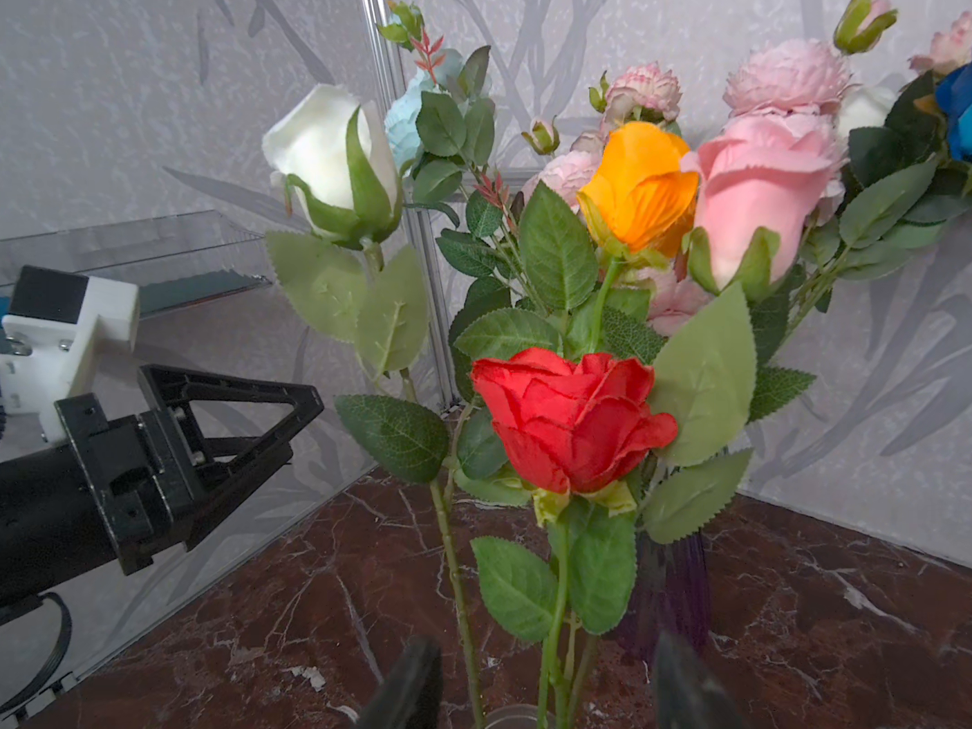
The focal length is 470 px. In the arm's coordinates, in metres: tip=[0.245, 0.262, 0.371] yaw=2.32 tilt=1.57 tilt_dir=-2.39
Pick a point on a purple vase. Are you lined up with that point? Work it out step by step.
Purple vase: at (672, 594)
Going straight down, the gripper lands: below the picture
Gap right in the picture ~ 0.094 m
Gap up in the picture ~ 0.233 m
Picture right, in the arm's axes = (cos(yaw), sin(yaw)) = (cos(2.32), sin(2.32)) = (-0.681, 0.732)
Picture up, in the arm's axes = (-sin(yaw), cos(yaw)) = (-0.732, -0.681)
Move = gap right * picture right + gap up * picture up = 0.094 * (-0.681, 0.732) + 0.233 * (-0.732, -0.681) = (-0.235, -0.090) m
Goal = tip + move = (0.245, 0.262) + (-0.235, -0.090) = (0.010, 0.172) m
Distance to move = sqrt((-0.235)**2 + (-0.090)**2) = 0.252 m
Lined up (within 0.02 m)? 0.252 >= 0.02, so no
